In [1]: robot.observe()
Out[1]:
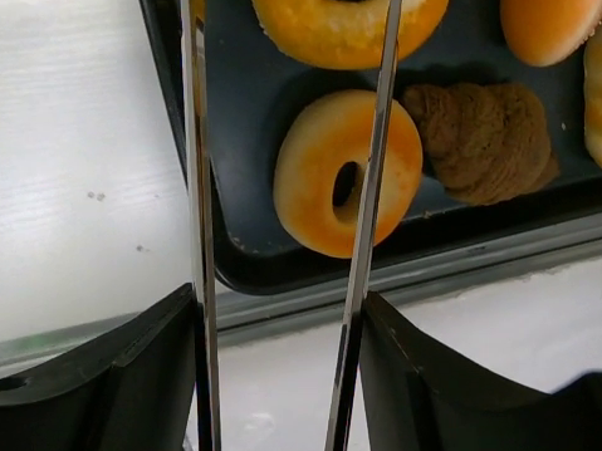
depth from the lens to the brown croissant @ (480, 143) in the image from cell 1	27.1 centimetres
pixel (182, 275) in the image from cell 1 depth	31.0 centimetres
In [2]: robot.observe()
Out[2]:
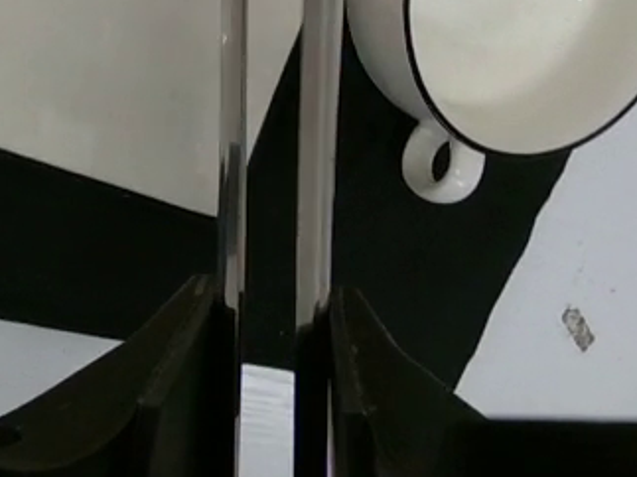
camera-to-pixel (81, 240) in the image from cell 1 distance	28.1 centimetres
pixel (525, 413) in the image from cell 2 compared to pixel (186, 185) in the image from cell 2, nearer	pixel (186, 185) in the image from cell 2
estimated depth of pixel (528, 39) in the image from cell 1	26.4 centimetres
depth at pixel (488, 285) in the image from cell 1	37.5 centimetres
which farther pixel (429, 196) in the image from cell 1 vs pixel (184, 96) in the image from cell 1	pixel (429, 196) in the image from cell 1
